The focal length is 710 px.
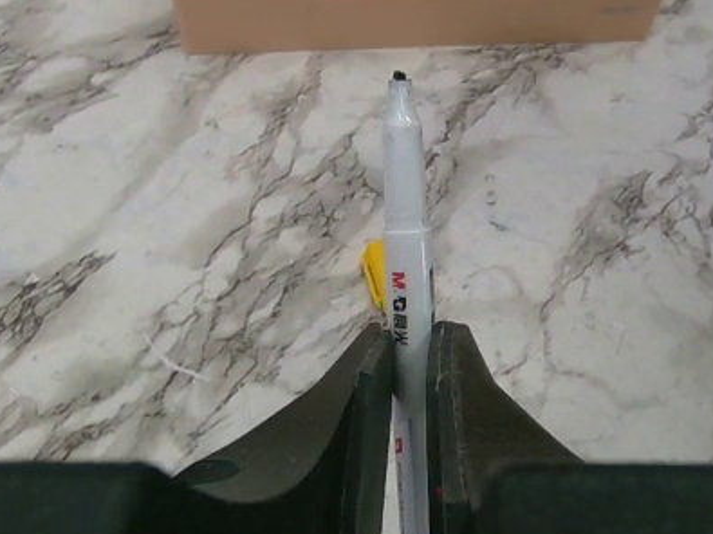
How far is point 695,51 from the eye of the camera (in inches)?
19.20

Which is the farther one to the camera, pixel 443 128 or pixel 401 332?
pixel 443 128

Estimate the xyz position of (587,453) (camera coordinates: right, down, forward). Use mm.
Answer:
(104, 84, 310)

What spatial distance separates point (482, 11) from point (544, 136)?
99 mm

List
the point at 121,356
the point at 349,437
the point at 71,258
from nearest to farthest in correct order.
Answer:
the point at 349,437, the point at 121,356, the point at 71,258

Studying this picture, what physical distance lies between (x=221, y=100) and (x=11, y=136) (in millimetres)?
115

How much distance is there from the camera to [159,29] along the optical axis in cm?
47.6

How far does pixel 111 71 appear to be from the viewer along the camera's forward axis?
450 mm

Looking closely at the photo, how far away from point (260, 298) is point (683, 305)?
21.9cm

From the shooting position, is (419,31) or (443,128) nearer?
(443,128)

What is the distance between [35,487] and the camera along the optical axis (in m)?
0.035

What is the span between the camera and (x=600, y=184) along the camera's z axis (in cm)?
40.7

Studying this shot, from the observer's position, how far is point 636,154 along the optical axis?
423mm

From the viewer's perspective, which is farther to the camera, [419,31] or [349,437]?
[419,31]

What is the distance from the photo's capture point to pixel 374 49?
0.473m

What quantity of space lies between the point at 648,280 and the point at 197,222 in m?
0.242

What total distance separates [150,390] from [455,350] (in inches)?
9.21

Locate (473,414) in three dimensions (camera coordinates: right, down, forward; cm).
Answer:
(1.6, 1.9, 9.3)

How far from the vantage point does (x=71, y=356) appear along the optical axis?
33.6 cm

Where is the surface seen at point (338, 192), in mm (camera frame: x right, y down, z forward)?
(-9, -42, 397)

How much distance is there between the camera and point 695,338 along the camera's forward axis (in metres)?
0.346

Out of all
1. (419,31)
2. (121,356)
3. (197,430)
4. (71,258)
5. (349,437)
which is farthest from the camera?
(419,31)

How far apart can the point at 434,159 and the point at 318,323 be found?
0.130m
